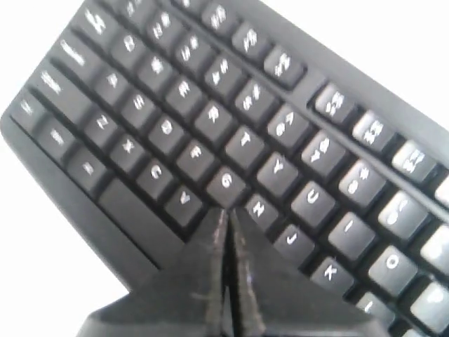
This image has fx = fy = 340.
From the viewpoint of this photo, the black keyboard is 17 centimeters away.
